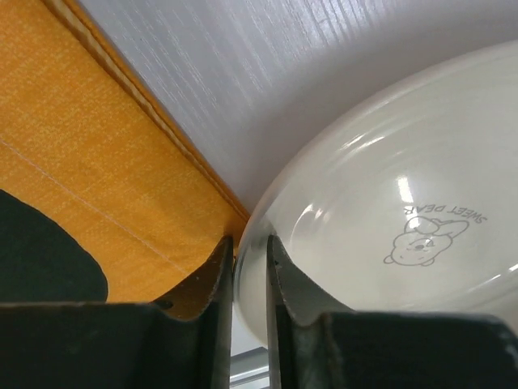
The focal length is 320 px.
gripper approach offset of the plate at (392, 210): 7 millimeters
L/R of the plate w.r.t. gripper: right
